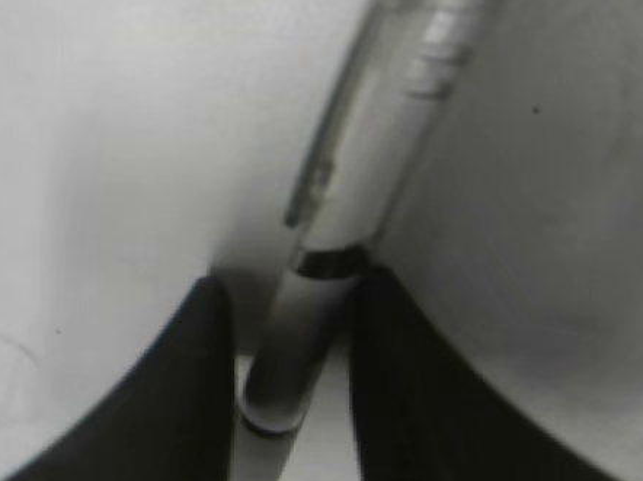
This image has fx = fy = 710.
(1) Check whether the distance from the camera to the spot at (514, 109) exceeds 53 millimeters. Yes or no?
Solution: yes
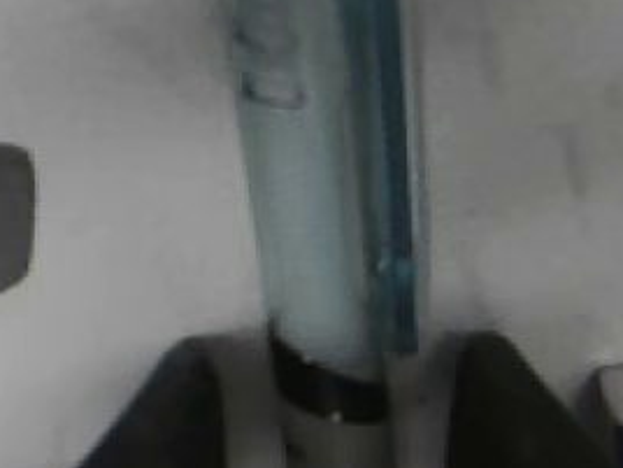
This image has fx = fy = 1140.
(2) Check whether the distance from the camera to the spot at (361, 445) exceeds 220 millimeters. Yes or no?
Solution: no
